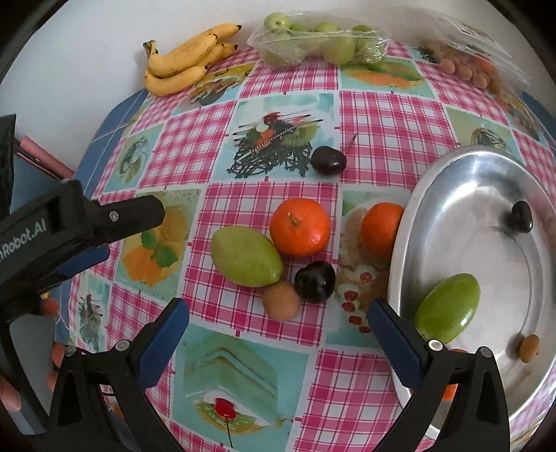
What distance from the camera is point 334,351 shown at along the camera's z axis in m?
0.131

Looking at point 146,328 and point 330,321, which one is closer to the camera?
point 146,328

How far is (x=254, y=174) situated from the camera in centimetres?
18.9

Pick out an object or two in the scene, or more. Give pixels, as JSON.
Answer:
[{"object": "metal plate", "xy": [469, 181]}]

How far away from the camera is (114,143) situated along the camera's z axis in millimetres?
328

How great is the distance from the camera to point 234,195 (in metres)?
0.189

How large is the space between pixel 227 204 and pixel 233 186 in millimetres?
19

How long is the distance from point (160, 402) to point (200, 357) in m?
0.090

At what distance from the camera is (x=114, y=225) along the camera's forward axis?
7.5cm

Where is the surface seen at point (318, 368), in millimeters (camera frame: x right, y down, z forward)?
(29, 92, 130)

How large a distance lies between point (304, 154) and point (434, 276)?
0.486ft

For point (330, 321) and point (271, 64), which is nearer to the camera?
point (330, 321)

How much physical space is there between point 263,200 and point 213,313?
0.103 metres

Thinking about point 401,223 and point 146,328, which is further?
point 401,223

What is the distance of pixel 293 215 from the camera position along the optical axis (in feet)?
0.428

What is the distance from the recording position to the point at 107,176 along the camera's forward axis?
288 millimetres

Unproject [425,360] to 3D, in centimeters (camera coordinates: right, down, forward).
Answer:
(5.4, 4.4, 5.4)

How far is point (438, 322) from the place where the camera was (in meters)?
0.090
